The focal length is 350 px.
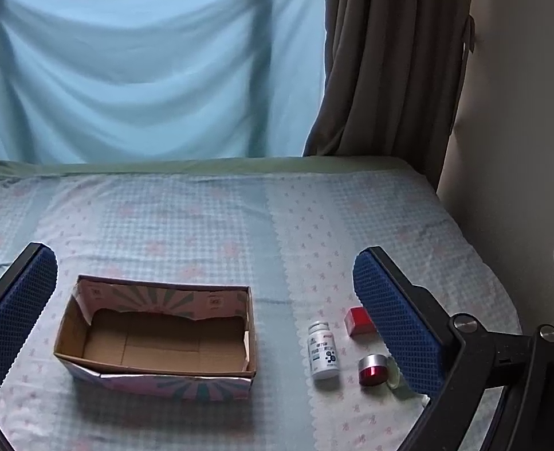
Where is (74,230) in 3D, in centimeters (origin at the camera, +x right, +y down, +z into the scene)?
(-49.0, 3.0, 76.9)

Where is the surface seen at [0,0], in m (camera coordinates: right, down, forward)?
(-0.890, -0.705, 0.709)

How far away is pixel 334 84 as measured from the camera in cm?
95.7

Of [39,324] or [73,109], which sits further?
[73,109]

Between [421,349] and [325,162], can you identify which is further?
[325,162]

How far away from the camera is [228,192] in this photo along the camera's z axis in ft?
3.06

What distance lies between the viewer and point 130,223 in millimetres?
813

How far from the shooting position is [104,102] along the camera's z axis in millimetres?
1048

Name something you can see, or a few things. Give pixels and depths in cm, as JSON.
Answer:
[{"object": "blue cloth", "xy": [144, 61], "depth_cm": 98.1}, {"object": "bottle", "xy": [322, 352], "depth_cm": 58.9}, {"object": "bed", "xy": [178, 221], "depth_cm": 83.7}]

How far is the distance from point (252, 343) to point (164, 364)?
0.569 feet

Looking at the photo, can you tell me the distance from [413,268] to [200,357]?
19.73 inches

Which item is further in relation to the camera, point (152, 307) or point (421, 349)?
point (152, 307)

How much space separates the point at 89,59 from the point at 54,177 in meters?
0.41

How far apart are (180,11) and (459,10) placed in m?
0.86

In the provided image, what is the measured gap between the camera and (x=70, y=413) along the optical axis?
0.47m

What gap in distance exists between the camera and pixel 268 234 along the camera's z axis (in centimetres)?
83.9

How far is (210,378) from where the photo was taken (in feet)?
1.59

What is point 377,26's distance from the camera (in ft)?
2.68
